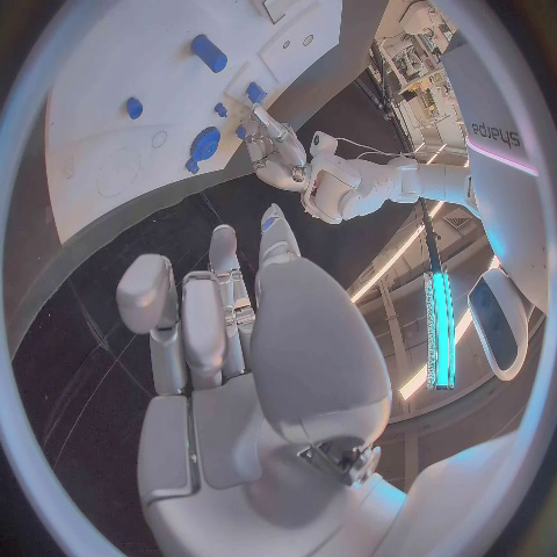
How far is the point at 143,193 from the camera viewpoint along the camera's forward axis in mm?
190

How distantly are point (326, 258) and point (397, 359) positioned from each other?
5.769 ft

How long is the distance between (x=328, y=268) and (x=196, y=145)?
4.052ft

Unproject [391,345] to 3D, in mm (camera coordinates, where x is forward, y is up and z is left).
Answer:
(2070, -891, -1956)

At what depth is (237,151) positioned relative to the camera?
37.6 centimetres

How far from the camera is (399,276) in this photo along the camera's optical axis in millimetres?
2702

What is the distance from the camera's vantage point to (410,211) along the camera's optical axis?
3.779 ft

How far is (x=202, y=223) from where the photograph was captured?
925 mm

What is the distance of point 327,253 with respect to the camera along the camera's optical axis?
1248mm

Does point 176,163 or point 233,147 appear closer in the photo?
point 176,163

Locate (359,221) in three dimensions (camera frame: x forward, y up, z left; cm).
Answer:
(116.7, 38.7, -71.7)

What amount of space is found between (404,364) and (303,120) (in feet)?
8.32

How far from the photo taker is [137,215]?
0.713 ft

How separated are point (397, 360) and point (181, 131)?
8.816 ft

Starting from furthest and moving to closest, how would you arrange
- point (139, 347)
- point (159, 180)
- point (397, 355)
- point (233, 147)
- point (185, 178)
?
point (397, 355) > point (139, 347) > point (233, 147) > point (185, 178) > point (159, 180)

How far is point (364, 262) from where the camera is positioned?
4.217 feet

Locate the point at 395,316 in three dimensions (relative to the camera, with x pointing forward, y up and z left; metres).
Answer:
(1.985, -0.475, -1.898)

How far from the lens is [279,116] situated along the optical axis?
36.2cm

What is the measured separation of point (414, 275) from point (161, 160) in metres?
3.88

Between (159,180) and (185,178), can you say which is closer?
(159,180)

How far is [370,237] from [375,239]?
5.9 centimetres

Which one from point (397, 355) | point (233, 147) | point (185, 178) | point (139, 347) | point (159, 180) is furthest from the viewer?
point (397, 355)
